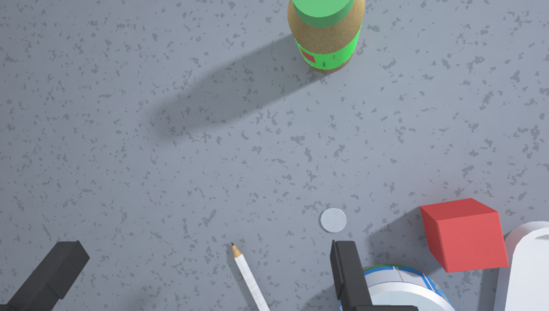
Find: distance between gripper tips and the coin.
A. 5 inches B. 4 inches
A. 5 inches
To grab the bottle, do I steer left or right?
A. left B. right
B. right
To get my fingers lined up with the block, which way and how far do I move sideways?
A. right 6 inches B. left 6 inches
A. right 6 inches
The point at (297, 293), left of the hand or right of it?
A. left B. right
B. right
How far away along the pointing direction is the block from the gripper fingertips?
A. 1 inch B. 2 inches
B. 2 inches
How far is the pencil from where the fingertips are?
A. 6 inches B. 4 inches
A. 6 inches
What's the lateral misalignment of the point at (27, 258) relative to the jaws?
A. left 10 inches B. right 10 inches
A. left 10 inches
